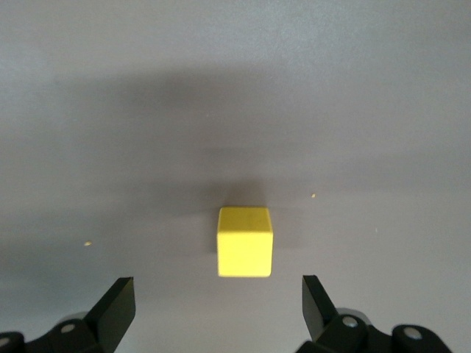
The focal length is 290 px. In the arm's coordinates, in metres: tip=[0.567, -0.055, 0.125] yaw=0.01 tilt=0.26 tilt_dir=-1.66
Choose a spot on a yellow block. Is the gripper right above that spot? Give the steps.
Yellow block: pixel (245, 242)
Spot straight below the gripper: (228, 189)
Offset right in the image ~ 0.017 m
Offset up in the image ~ -0.031 m
Image right, in the arm's axes = (cos(yaw), sin(yaw)) = (cos(0.01), sin(0.01)) = (1.000, 0.010)
Image up, in the arm's axes = (-sin(yaw), cos(yaw)) = (-0.010, 1.000)
Move = offset right * image right + offset up * image up = 0.017 * (1.000, 0.010) + (-0.031) * (-0.010, 1.000) = (0.017, -0.031) m
Target = tip + move = (0.567, -0.055) + (0.017, -0.031) = (0.584, -0.086) m
Length of the move = sqrt(0.017**2 + (-0.031)**2) = 0.035 m
Lined up (within 0.02 m)? 0.035 >= 0.02, so no
